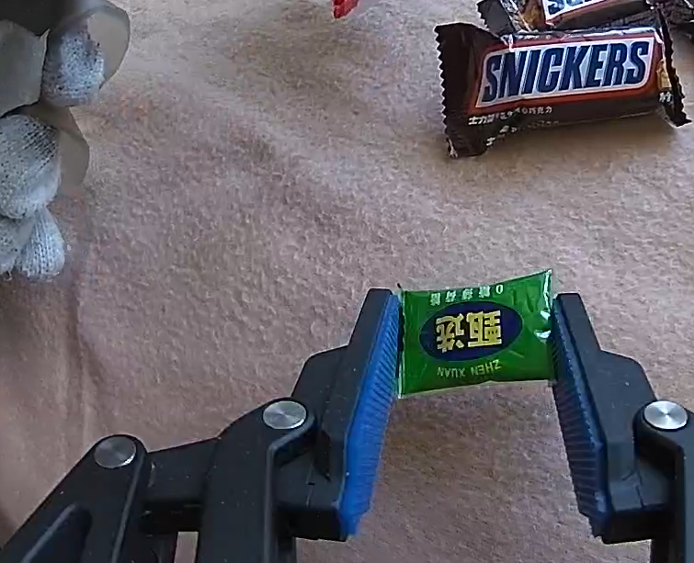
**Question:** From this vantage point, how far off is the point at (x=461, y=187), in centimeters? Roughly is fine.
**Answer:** Roughly 16 centimeters

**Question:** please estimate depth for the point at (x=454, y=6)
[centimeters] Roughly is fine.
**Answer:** Roughly 20 centimeters

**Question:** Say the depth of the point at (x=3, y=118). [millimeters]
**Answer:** Roughly 122 millimeters

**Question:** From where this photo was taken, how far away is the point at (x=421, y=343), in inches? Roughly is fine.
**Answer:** Roughly 5 inches

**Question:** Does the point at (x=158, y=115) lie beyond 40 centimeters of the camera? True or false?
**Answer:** False

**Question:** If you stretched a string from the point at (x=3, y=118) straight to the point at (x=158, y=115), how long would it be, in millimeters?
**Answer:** Roughly 83 millimeters

